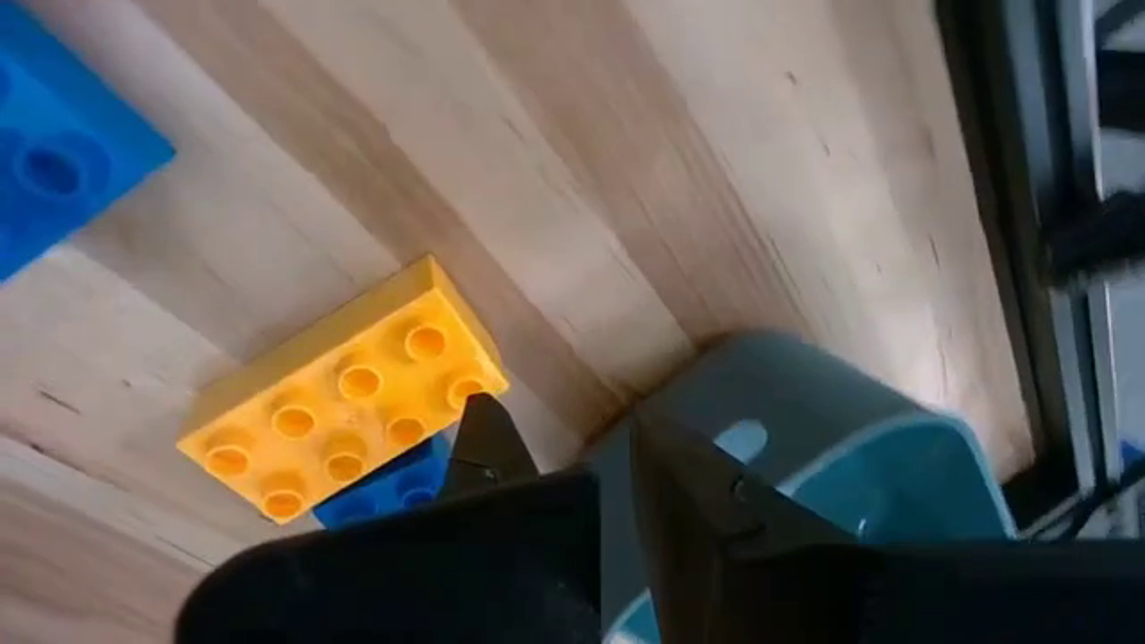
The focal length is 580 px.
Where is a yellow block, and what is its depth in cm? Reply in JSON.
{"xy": [340, 410], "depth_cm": 12.5}
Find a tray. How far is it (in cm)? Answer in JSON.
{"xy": [807, 469], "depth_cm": 12.1}
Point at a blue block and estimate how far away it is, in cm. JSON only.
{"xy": [387, 487], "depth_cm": 14.1}
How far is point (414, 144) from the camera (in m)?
0.124
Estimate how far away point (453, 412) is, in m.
0.133
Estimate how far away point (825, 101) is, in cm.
14.7
